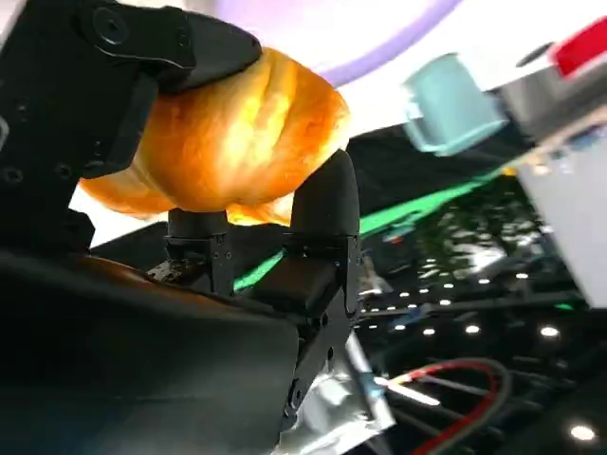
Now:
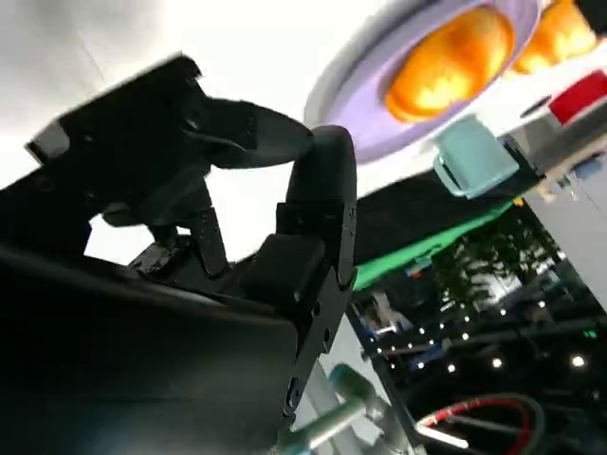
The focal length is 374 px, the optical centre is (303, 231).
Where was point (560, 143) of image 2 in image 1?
[560, 111]
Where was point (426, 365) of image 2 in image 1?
[404, 327]
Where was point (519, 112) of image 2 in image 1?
[515, 61]
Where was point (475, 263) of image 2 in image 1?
[461, 232]
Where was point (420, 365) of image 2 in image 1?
[399, 327]
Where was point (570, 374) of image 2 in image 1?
[540, 343]
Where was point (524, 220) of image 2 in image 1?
[514, 192]
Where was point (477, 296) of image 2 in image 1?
[459, 264]
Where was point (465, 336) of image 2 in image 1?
[444, 302]
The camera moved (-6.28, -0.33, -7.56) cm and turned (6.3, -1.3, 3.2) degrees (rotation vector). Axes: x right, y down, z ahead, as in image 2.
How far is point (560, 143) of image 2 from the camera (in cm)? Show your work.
Match in image 1: (560, 111)
Lens distortion: small
Corrected for the turn = (560, 111) rotated by (-6.3, 1.3, -3.2) degrees = (559, 139)
Shift in y = 139 - 143 = -4 px, too small to triangulate
Estimated depth ≈ 191.2 cm
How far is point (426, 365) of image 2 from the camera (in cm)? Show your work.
Match in image 1: (404, 327)
Lens distortion: small
Corrected for the turn = (404, 327) rotated by (-6.3, 1.3, -3.2) degrees = (423, 367)
Shift in x = 423 - 426 = -3 px, too small to triangulate
Estimated depth ≈ 468.5 cm
